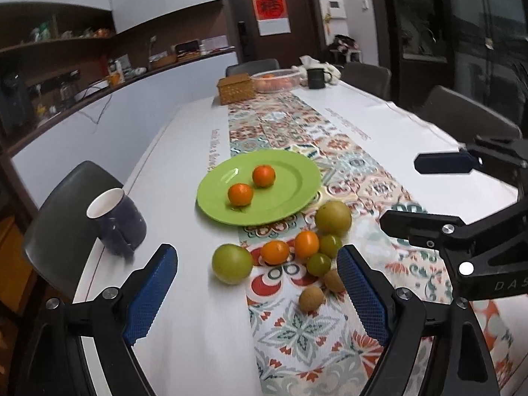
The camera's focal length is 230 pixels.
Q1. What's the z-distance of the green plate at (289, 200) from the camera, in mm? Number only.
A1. 354

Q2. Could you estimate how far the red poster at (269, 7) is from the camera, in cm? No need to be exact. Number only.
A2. 187

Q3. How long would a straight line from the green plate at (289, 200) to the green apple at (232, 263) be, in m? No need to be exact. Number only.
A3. 0.15

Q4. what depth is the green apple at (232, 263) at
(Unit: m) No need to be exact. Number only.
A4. 0.24

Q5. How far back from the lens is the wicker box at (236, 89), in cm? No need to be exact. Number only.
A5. 94

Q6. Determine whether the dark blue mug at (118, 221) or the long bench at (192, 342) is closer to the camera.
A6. long bench

